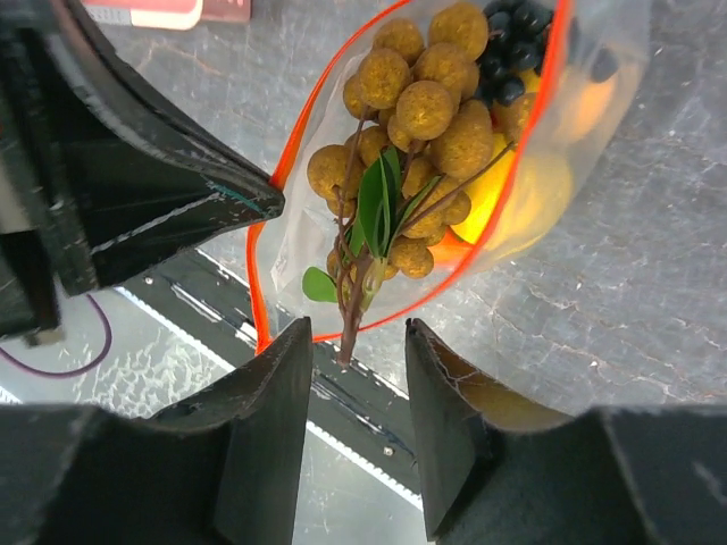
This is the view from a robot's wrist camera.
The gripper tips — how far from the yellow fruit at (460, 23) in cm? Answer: 12.9 centimeters
